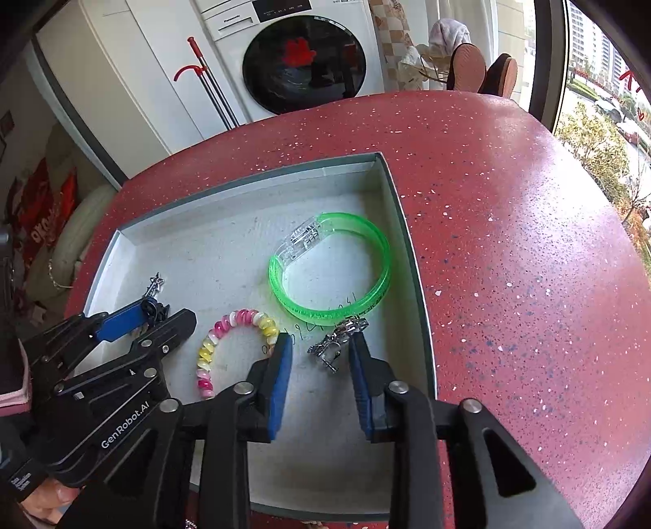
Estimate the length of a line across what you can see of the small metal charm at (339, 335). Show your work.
Actual size: about 2.9 cm
Opposite edges: (322, 360), (355, 315)
Size in the image = sqrt((355 - 322)^2 + (360 - 315)^2) = 56 px
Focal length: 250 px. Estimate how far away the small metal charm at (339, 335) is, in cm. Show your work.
Distance = focal length * actual size / size in the image = 250 * 2.9 / 56 = 12.9 cm
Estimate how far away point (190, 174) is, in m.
0.294
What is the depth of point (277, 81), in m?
0.782
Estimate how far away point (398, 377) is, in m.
0.116
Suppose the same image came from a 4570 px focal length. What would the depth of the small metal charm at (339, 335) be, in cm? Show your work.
Distance = focal length * actual size / size in the image = 4570 * 2.9 / 56 = 236.7 cm
